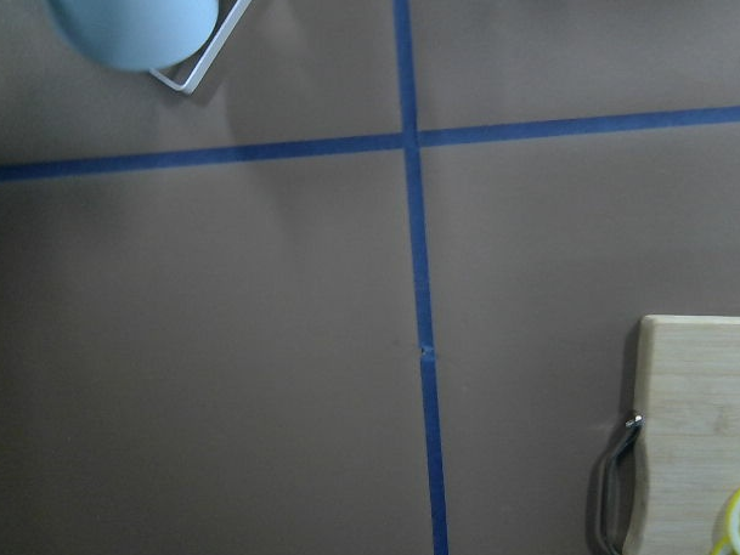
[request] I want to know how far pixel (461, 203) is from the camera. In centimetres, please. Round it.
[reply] 35 centimetres
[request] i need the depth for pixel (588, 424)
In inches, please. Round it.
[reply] 14 inches
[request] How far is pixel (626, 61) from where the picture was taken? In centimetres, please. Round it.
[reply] 34 centimetres
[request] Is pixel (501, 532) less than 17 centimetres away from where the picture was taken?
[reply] no
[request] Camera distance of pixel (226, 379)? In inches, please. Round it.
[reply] 14 inches
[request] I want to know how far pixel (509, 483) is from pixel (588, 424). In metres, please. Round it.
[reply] 0.06 metres
